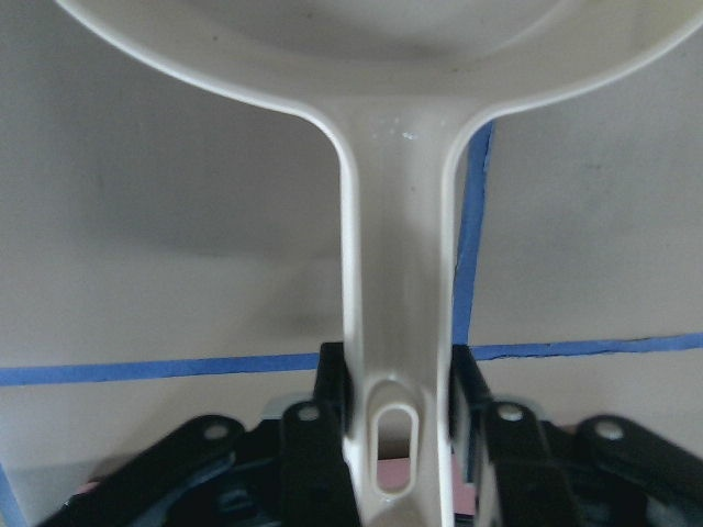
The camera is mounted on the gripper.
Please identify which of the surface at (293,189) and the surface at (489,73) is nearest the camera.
the surface at (489,73)
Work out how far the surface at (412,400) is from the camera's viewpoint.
roughly 14.5 cm
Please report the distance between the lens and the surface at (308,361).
roughly 24.0 cm
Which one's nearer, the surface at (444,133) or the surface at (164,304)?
the surface at (444,133)
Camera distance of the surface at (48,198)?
roughly 19.9 cm
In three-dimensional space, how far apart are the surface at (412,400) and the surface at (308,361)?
roughly 10.3 cm
